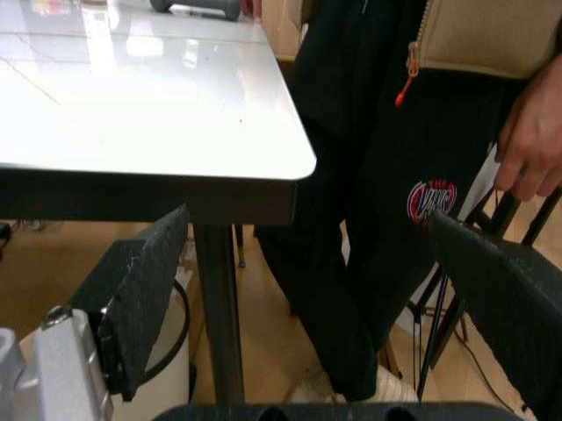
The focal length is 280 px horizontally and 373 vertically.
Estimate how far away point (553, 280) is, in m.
0.077
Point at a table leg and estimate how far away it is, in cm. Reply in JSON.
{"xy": [213, 240], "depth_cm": 29.6}
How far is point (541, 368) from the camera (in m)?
0.073
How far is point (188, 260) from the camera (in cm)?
98.4
